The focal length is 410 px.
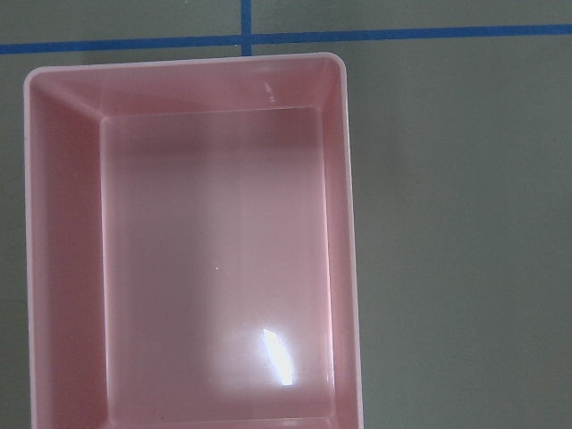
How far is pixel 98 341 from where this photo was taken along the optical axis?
1.296 ft

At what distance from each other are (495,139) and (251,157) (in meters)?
0.24

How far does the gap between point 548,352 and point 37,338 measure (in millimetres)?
455

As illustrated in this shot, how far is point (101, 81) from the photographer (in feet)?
1.10

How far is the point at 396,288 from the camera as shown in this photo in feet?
1.33

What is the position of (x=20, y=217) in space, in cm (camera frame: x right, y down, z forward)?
(-26.8, 0.4, 41.4)

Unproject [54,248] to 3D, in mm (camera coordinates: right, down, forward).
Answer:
(-190, 29, 339)

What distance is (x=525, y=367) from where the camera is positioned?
1.317 feet

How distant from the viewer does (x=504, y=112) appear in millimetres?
411

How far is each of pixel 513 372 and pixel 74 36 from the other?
551 millimetres

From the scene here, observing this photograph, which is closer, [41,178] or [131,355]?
[41,178]

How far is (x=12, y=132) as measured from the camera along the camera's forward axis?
0.42 meters

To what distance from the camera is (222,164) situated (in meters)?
0.41

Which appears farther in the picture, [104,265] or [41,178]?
[104,265]

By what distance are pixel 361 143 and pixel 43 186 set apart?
28.5 centimetres

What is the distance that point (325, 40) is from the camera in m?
0.42

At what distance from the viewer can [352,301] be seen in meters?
0.30

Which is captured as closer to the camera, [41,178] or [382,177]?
[41,178]

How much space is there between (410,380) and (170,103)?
35.2 cm

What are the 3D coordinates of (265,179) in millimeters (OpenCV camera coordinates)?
(-21, -34, 409)

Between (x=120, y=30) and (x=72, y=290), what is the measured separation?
10.27 inches
